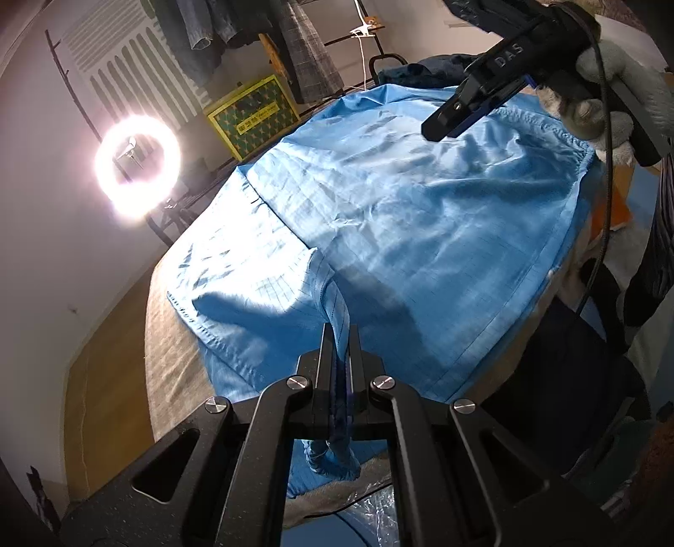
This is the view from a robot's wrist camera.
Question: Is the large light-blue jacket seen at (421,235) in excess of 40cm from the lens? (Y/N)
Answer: N.

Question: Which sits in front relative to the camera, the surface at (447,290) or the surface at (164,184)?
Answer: The surface at (447,290).

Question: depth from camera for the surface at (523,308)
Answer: 16.3cm.

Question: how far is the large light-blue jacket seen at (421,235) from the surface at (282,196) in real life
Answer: 26.9cm.

